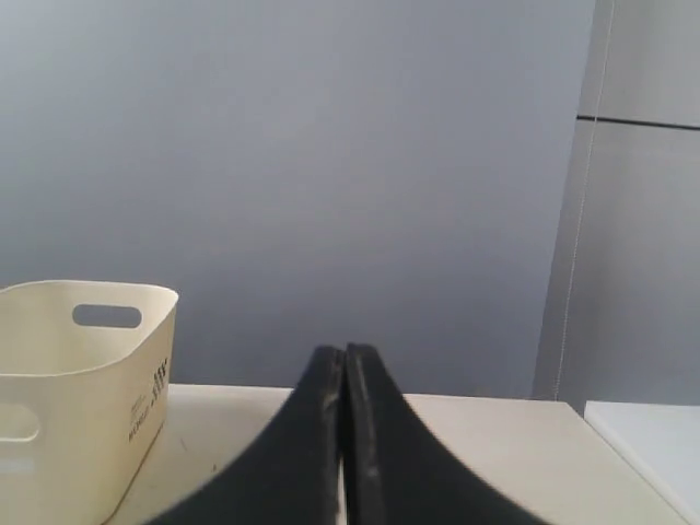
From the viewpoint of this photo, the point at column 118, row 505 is 45.7 cm away.
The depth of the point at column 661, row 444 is 58.2 cm.
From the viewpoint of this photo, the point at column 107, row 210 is 88.3 cm away.
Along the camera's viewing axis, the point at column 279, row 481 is 6.7 cm out.
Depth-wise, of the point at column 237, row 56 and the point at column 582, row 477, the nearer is the point at column 582, row 477.
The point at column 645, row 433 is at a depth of 60.3 cm.
